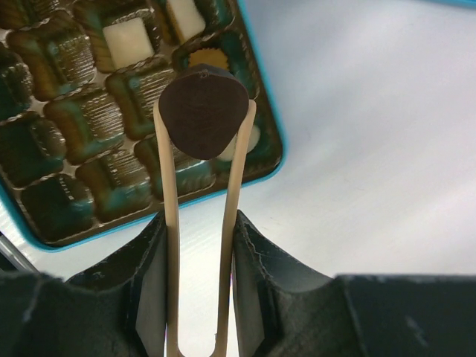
Query: If someone blew on the tray at (47, 97) from the side facing away from the middle of the photo, which way would it drift in the image, left or right?
Result: Right
Query: With the gripper at the image centre, which of its sides is less likely to bump the tray at (47, 97), left or right?
Result: Right
